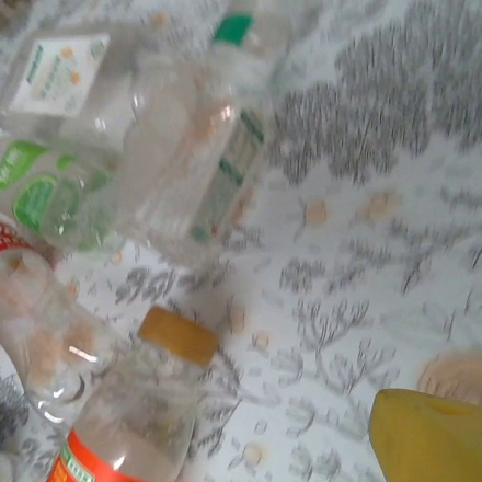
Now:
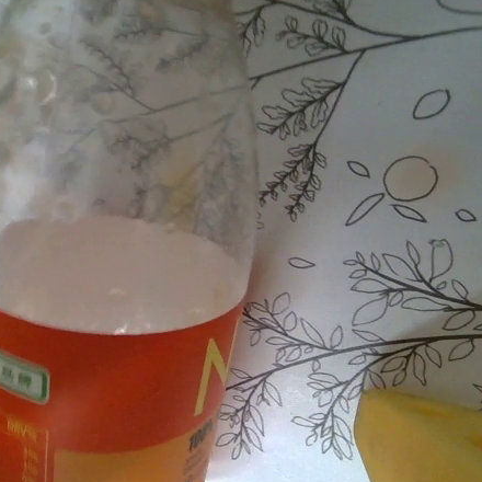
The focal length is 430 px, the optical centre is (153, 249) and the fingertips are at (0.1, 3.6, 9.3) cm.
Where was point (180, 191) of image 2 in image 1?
[163, 431]
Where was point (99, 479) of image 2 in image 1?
out of view
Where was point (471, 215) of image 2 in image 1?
[271, 474]
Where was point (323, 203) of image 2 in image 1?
[221, 455]
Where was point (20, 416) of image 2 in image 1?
out of view
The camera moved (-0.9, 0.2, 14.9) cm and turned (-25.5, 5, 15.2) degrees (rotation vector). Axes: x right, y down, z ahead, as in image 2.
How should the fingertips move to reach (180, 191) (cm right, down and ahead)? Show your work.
In image 1: (163, 431)
Lens distortion: small
Corrected for the turn = (163, 431) rotated by (25.5, -5, -15.2) degrees = (145, 228)
Disparity in y = 228 - 191 = 37 px
Pixels from centre = 228 - 249 = -21 px
Depth = (focal length * move down - pixels from centre * move ahead) / disparity = (430 * 0.2 - (-21) * 14.9) / 37 = (86 - (-312.9)) / 37 = 398.9 / 37 = 10.8 cm
Right of the camera = (x - centre x) * depth / focal length = (180 - 153) * 10.8 / 430 = 0.7 cm
Down from the camera = (y - centre y) * depth / focal length = (191 - 249) * 10.8 / 430 = -1.5 cm
From the fingertips = (right, down, depth) - fingertips = (0.7, -1.5, 10.8) - (0.1, 3.6, 9.3) = (0.6, -5.1, 1.5) cm
Between the fingers? no
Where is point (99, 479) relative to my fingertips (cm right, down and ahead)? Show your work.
In image 1: out of view, so can't triangulate
Depth by eye: about 7.8 cm
Right of the camera = (x - centre x) * depth / focal length = (99 - 153) * 7.8 / 430 = -1.0 cm
Down from the camera = (y - centre y) * depth / focal length = (479 - 249) * 7.8 / 430 = 4.2 cm
From the fingertips = (right, down, depth) - fingertips = (-1.0, 4.2, 7.8) - (0.1, 3.6, 9.3) = (-1.1, 0.6, -1.5) cm
Between the fingers? yes
